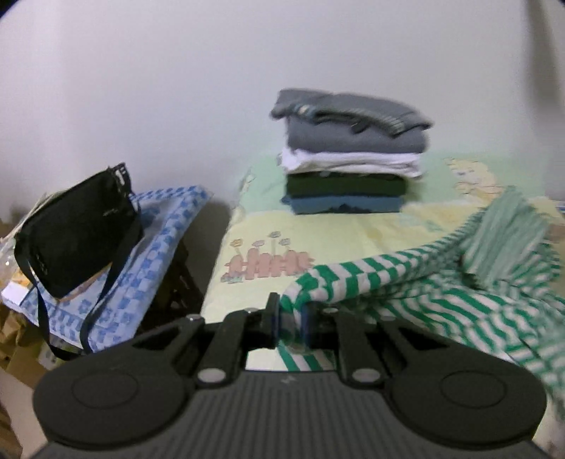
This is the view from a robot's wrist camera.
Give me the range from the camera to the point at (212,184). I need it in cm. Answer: 68.2cm
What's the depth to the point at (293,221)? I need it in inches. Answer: 17.4in
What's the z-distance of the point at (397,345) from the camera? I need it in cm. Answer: 6.9cm
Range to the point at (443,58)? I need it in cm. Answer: 44.1cm
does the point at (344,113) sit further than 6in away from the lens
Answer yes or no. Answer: yes
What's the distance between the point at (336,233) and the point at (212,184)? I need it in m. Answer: 0.417m
